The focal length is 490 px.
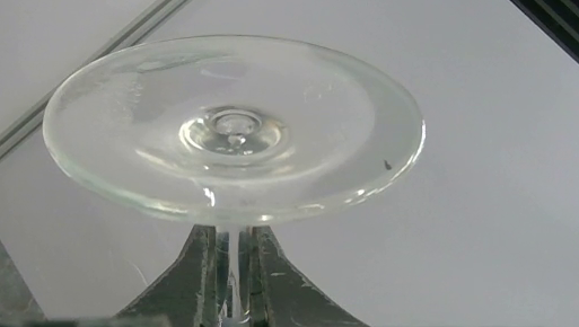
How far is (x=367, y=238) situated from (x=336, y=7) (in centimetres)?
39.3

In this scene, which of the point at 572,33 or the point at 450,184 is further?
the point at 572,33

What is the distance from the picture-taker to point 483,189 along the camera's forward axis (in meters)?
0.768

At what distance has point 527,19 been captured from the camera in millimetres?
796

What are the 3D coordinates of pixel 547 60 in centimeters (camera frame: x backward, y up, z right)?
(-78.3, 15.8, 39.4)

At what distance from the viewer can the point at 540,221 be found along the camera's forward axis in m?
0.751

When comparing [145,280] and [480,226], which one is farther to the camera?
[145,280]

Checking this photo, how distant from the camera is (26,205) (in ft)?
2.839

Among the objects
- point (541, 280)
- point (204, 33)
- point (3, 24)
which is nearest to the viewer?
point (3, 24)

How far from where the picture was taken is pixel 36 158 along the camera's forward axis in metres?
0.879

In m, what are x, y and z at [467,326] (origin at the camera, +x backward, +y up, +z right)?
(-0.742, -0.242, 0.262)

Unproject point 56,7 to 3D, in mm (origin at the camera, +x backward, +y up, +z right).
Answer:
(-724, 242, -360)

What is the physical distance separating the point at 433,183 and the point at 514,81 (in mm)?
200

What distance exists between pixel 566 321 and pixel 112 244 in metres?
0.721

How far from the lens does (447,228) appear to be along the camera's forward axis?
2.514 feet

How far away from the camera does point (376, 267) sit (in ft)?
2.526

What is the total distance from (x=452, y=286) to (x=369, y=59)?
1.256 feet

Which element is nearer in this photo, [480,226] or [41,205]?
[480,226]

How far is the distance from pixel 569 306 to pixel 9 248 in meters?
0.930

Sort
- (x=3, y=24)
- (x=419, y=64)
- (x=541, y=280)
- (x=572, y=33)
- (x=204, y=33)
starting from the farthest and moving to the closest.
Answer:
(x=572, y=33) > (x=204, y=33) > (x=419, y=64) > (x=541, y=280) > (x=3, y=24)

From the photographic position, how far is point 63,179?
86.5cm

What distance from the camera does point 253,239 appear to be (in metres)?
0.124

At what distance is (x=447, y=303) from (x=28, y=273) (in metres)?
0.716
